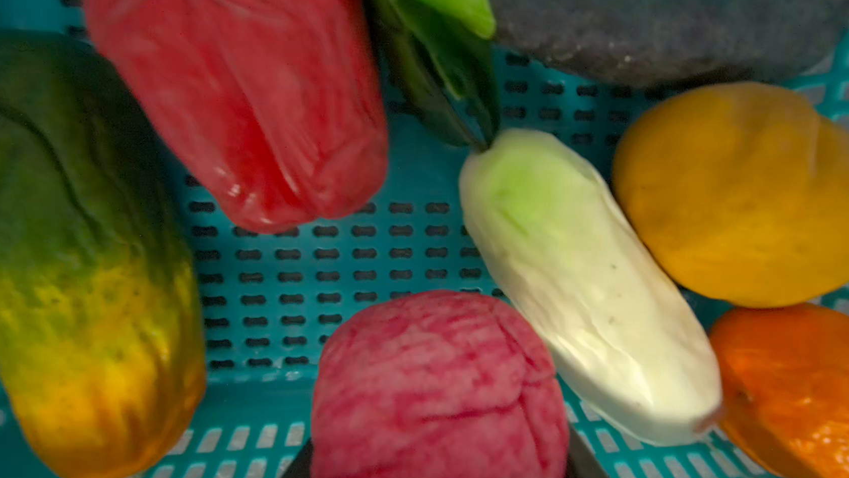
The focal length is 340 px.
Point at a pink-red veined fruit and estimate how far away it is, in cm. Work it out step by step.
Pixel: (438, 364)
Edges: (311, 419), (566, 419)
Size in the image = 566 - 311 = 255 px
Real size ≈ 5.4 cm
Depth = focal length · real size / size in the image = 340 · 5.4 / 255 = 7.2 cm
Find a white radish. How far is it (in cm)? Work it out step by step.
Pixel: (586, 284)
Edges: (491, 145), (693, 442)
Size in the image = √((693 - 491)² + (442 - 145)²) = 359 px
Real size ≈ 11.2 cm
Depth = focal length · real size / size in the image = 340 · 11.2 / 359 = 10.6 cm
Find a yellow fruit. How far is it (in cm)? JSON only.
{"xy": [747, 196], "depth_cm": 9.7}
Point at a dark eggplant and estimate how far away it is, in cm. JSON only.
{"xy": [669, 22], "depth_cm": 9.7}
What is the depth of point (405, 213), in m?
0.14
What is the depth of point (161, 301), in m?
0.10
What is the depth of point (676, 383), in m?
0.11
